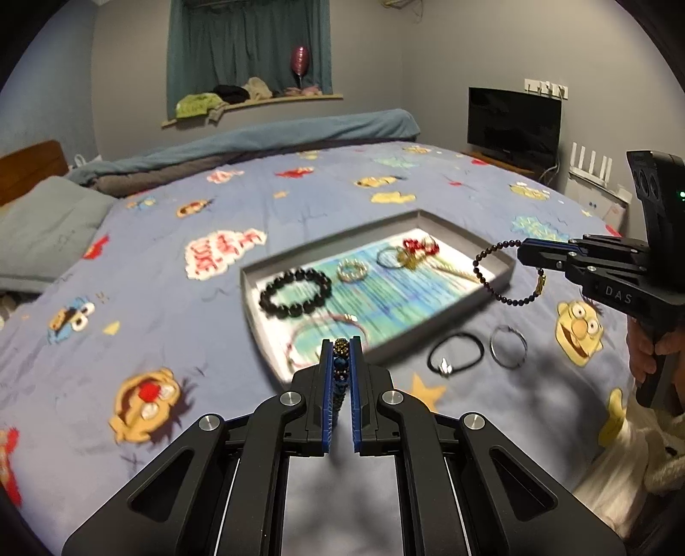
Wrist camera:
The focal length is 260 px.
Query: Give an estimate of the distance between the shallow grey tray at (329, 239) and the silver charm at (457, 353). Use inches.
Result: ~8.8 inches
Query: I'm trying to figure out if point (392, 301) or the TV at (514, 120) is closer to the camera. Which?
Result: Going with point (392, 301).
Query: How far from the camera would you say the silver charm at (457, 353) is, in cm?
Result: Its depth is about 22.9 centimeters.
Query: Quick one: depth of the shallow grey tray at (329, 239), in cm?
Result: That's 36.2 centimeters.
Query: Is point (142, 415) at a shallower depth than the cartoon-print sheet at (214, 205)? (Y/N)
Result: Y.
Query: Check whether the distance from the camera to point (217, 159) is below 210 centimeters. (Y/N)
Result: Y.
